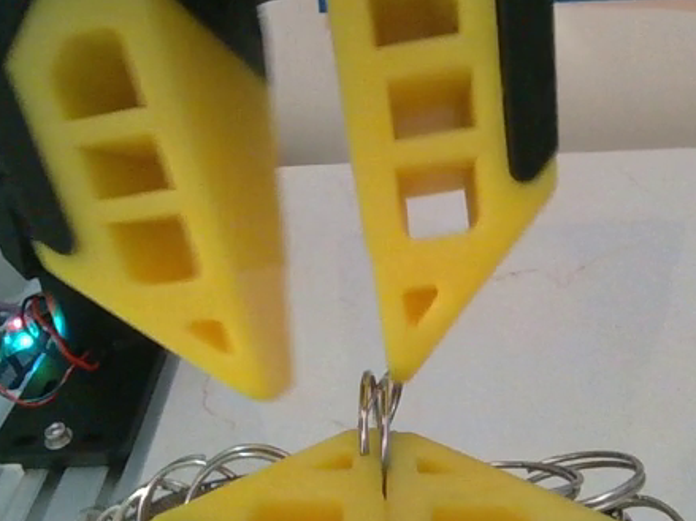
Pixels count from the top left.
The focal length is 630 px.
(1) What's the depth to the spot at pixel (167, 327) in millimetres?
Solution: 89
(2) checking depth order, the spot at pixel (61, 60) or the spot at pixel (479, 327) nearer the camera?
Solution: spot at pixel (61, 60)
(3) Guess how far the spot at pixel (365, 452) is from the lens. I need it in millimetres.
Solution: 84
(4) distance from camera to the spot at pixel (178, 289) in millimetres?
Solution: 86
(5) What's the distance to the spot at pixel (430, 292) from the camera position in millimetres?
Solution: 84
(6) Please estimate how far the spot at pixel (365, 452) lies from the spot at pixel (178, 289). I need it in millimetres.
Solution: 33
